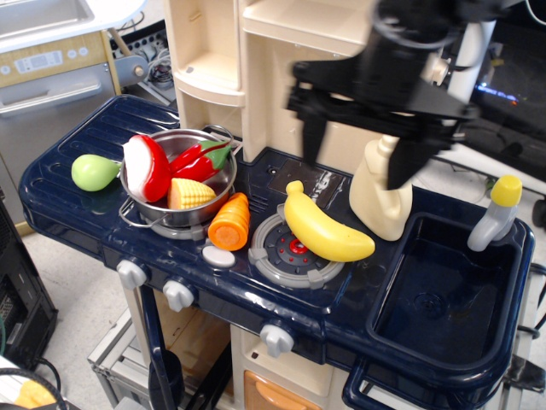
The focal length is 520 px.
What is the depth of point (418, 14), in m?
0.227
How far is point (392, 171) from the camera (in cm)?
32.6
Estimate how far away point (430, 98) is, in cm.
28.2
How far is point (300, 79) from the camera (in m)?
0.279
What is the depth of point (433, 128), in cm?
28.8
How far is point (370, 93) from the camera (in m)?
0.270
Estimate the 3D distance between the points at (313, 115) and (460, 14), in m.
0.094
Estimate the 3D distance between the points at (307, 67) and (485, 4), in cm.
9.4
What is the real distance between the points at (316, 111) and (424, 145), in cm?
6.3
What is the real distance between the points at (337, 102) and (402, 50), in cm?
5.7
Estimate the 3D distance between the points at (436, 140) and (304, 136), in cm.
7.3
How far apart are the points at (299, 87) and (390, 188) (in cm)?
8.8
